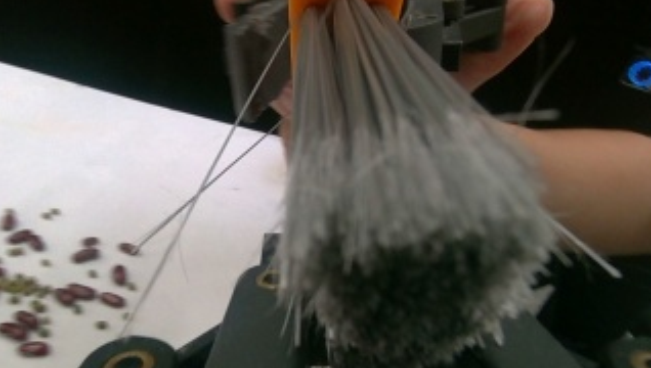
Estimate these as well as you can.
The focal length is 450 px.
- Please tell me the depth of the spot at pixel (649,213) as seen from the camera. Answer in centimetres. Reply in plain English.
- 34.4 centimeters or so.
- Please tell me the depth of the spot at pixel (7,103) as seen from the camera. Answer in centimetres. Reply in plain English.
- 45.4 centimeters or so.
- Please tell me the depth of the spot at pixel (27,35) as seen from the camera. Answer in centimetres. Reply in plain English.
- 99.4 centimeters or so.
